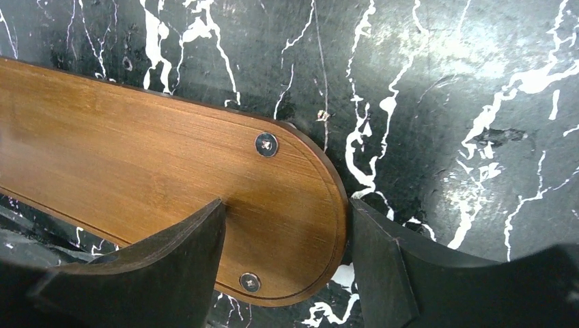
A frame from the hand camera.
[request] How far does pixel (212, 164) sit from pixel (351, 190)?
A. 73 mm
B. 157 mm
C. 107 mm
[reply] A
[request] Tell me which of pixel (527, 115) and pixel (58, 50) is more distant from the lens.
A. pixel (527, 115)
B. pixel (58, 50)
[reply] B
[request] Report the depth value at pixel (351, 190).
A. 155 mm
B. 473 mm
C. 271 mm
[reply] A
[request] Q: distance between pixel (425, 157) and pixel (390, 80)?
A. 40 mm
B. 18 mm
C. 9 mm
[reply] A
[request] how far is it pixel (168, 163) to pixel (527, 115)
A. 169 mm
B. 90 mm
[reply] A
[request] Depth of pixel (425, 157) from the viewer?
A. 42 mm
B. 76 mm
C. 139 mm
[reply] C
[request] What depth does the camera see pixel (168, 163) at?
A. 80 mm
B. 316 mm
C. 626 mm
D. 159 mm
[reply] D
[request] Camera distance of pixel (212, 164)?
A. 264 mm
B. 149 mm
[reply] B
